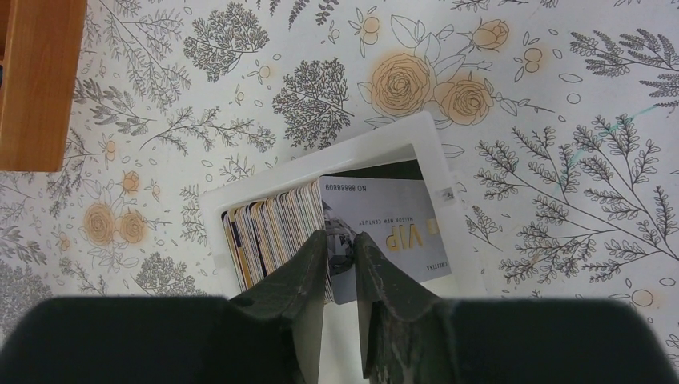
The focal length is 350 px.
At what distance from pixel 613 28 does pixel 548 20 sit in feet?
0.102

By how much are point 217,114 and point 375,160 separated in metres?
0.156

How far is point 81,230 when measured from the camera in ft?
1.042

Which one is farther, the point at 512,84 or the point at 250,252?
the point at 512,84

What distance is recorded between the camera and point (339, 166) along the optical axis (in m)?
0.159

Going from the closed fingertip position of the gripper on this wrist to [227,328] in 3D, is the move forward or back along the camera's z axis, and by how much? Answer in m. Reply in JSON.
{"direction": "back", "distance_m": 0.116}

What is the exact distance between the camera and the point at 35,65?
0.920 feet

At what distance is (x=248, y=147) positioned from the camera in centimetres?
25.3

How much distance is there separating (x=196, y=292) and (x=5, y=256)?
0.249 m

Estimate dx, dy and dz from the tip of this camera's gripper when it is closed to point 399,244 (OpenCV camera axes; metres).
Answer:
(0.027, 0.004, 0.009)

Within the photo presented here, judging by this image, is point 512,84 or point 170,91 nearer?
point 512,84

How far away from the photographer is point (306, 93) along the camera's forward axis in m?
0.236

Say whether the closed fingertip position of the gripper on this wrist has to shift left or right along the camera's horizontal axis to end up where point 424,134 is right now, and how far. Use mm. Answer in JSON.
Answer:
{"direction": "right", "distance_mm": 39}

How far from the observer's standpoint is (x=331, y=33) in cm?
22.8

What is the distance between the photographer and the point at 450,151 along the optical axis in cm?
20.7

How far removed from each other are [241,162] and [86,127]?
0.170 m

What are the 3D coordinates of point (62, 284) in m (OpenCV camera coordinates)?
(-0.270, 0.085, 0.329)

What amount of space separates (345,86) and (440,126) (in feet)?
0.220

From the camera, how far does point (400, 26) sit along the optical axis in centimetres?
21.3

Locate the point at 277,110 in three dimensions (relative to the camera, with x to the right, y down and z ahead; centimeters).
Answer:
(-4.6, -6.1, 24.3)

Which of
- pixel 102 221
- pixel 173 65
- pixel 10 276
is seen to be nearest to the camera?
pixel 173 65

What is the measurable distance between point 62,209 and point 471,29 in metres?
0.379

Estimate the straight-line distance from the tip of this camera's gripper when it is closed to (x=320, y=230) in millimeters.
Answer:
14

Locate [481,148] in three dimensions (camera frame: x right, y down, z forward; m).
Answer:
(0.081, -0.028, 0.201)

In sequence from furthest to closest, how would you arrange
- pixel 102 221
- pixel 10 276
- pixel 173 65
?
pixel 10 276 → pixel 102 221 → pixel 173 65

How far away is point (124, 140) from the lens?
0.965 ft

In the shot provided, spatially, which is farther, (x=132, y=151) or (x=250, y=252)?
(x=132, y=151)
